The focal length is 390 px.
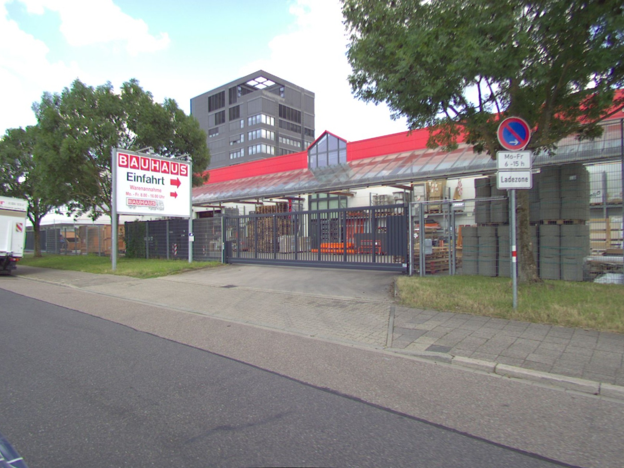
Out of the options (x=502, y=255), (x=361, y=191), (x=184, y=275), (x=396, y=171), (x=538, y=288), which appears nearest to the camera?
(x=538, y=288)

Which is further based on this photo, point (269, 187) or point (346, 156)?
point (269, 187)

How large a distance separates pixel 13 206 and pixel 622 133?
23.2m

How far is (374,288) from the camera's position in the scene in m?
10.7

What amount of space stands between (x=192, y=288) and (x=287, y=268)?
6.67 meters

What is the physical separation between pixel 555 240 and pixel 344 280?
19.8ft

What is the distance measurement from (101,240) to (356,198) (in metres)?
20.7

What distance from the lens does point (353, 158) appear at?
32093mm

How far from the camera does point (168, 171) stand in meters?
19.6

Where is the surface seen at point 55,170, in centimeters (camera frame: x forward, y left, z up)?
(1958, 1336, 321)

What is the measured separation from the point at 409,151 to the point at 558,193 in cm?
1869

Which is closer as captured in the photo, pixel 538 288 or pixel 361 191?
pixel 538 288

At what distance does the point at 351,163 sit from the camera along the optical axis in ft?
106

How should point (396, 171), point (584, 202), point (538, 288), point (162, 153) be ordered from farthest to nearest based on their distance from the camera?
point (396, 171) → point (162, 153) → point (584, 202) → point (538, 288)

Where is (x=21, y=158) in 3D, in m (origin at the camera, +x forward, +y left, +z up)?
(27.68, 21.51, 5.43)

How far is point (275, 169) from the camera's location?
123ft

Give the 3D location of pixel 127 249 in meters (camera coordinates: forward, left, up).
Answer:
(26.47, 12.85, -1.04)

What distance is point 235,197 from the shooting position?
3428 centimetres

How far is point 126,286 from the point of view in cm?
1329

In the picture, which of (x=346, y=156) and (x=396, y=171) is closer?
(x=396, y=171)

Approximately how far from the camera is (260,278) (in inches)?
548

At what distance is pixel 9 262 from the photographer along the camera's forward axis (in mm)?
17699

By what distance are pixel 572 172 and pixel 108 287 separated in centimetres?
1471
